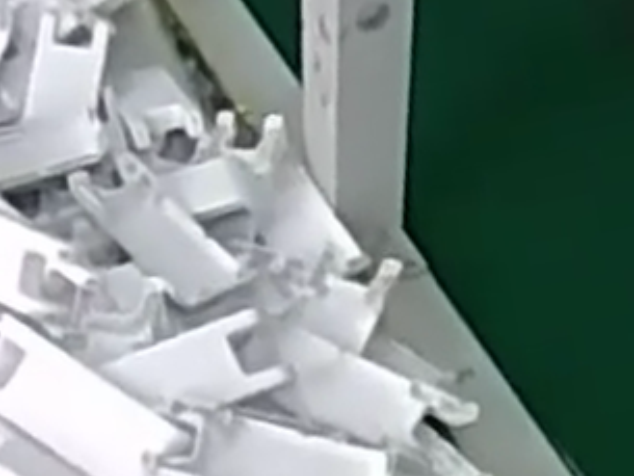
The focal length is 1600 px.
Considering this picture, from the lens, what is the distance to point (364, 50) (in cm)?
75.4

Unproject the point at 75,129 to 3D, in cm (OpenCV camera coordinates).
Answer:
(-12.6, -5.7, 83.3)

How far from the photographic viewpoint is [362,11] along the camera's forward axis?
2.408ft

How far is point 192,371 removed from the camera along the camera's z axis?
68.9 cm

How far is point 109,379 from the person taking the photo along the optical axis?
2.241 ft

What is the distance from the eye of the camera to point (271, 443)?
2.208ft

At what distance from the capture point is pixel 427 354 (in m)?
0.775

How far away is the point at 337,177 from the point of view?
79.9 centimetres

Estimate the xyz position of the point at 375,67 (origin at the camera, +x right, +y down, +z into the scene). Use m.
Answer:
(0.027, -0.080, 0.763)

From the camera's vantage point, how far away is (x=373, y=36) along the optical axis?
749mm

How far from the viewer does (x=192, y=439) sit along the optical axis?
0.666 m

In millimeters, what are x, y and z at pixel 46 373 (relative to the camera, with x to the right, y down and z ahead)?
(-117, 59, 686)
